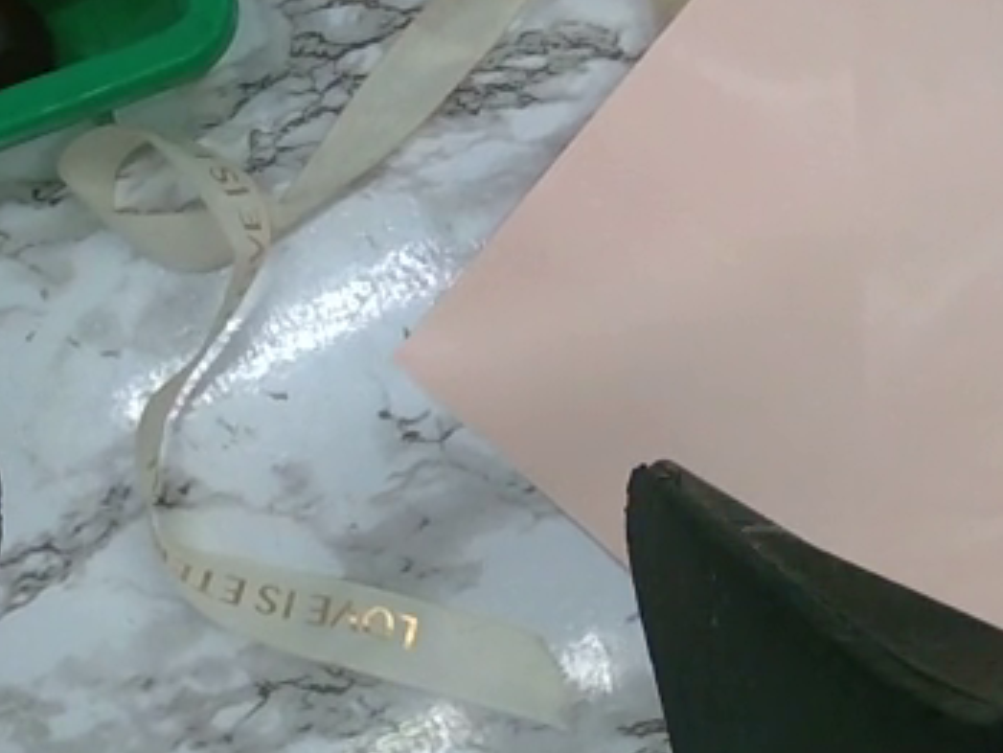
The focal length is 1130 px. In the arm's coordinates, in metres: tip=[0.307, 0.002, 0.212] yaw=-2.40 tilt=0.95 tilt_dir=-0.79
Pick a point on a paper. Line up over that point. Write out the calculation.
Paper: pixel (900, 257)
Going straight down, the gripper lands at: (380, 450)
Error right in the picture ≈ 0.157 m
Error up in the picture ≈ 0.057 m
Picture right, in the arm's axes = (cos(yaw), sin(yaw)) = (cos(-2.40), sin(-2.40)) = (-0.737, -0.675)
Picture up, in the arm's axes = (-sin(yaw), cos(yaw)) = (0.675, -0.737)
Move = error right × picture right + error up × picture up = 0.157 × (-0.737, -0.675) + 0.057 × (0.675, -0.737) = (-0.077, -0.148) m
Goal = tip + move = (0.307, 0.002) + (-0.077, -0.148) = (0.230, -0.146) m
Distance to move = √((-0.077)² + (-0.148)²) = 0.167 m
Lined up before the move (within 0.02 m)? 0.167 ≥ 0.02, so no
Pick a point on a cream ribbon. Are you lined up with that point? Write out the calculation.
Cream ribbon: pixel (331, 619)
Going straight down, the gripper lands at: (380, 450)
Error right in the picture ≈ -0.015 m
Error up in the picture ≈ -0.050 m
Picture right, in the arm's axes = (cos(yaw), sin(yaw)) = (cos(-2.40), sin(-2.40)) = (-0.737, -0.675)
Picture up, in the arm's axes = (-sin(yaw), cos(yaw)) = (0.675, -0.737)
Move = error right × picture right + error up × picture up = -0.015 × (-0.737, -0.675) + (-0.050) × (0.675, -0.737) = (-0.023, 0.047) m
Goal = tip + move = (0.307, 0.002) + (-0.023, 0.047) = (0.284, 0.049) m
Distance to move = √((-0.023)² + 0.047²) = 0.052 m
Lined up (within 0.02 m)? 0.052 ≥ 0.02, so no
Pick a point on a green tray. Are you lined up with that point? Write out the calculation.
Green tray: pixel (139, 12)
Going straight down, the gripper lands at: (380, 450)
Error right in the picture ≈ -0.072 m
Error up in the picture ≈ 0.136 m
Picture right, in the arm's axes = (cos(yaw), sin(yaw)) = (cos(-2.40), sin(-2.40)) = (-0.737, -0.675)
Picture up, in the arm's axes = (-sin(yaw), cos(yaw)) = (0.675, -0.737)
Move = error right × picture right + error up × picture up = -0.072 × (-0.737, -0.675) + 0.136 × (0.675, -0.737) = (0.145, -0.052) m
Goal = tip + move = (0.307, 0.002) + (0.145, -0.052) = (0.452, -0.050) m
Distance to move = √(0.145² + (-0.052)²) = 0.154 m
Lined up (within 0.02 m)? 0.154 ≥ 0.02, so no
